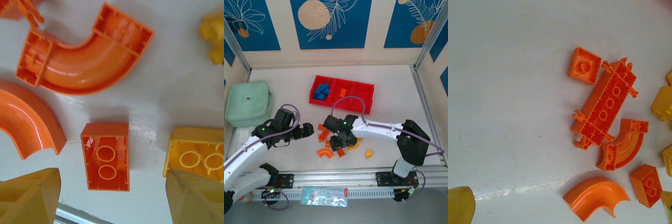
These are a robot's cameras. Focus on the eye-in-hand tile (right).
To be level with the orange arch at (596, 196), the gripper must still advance 0.11 m.
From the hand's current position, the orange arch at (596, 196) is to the right.
